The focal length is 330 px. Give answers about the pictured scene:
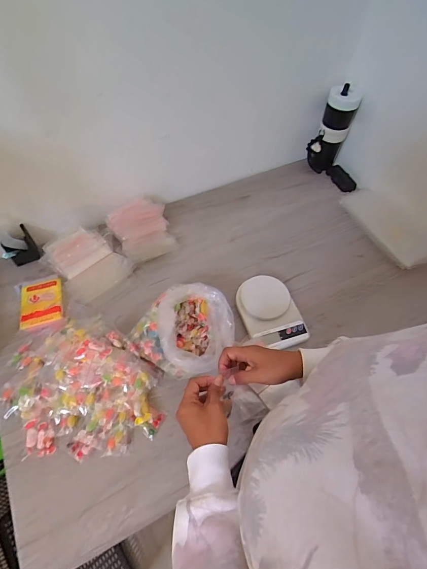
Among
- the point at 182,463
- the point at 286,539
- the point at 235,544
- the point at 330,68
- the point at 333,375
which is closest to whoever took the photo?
the point at 286,539

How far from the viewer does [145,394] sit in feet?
2.11

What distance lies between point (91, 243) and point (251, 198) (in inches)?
19.41

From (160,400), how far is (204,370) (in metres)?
0.12

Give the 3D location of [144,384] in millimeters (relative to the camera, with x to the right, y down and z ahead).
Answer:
(-136, 195, 646)

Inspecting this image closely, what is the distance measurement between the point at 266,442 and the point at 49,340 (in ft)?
1.81

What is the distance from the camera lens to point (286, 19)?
1.823ft

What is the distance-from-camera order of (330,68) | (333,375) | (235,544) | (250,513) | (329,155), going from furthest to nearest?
(329,155), (330,68), (235,544), (333,375), (250,513)

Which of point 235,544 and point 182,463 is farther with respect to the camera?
point 182,463

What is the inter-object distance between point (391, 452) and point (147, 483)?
50.5 centimetres

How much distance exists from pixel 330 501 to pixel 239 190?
36.59 inches

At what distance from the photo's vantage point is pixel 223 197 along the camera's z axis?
39.60 inches

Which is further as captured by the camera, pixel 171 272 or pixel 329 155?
pixel 329 155

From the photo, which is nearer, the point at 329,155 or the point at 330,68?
the point at 330,68

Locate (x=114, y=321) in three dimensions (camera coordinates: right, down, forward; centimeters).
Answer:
(-22.4, 8.5, 75.1)

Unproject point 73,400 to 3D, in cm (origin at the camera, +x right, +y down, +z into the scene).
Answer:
(-26.1, 21.6, 61.6)

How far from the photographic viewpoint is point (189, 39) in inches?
19.24

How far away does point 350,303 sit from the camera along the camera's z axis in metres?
0.80

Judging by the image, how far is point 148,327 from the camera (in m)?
0.66

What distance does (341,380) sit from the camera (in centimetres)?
28.7

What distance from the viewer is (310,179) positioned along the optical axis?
106.4 cm

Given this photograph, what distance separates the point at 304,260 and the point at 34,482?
2.470 feet

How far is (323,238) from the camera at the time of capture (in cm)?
93.4
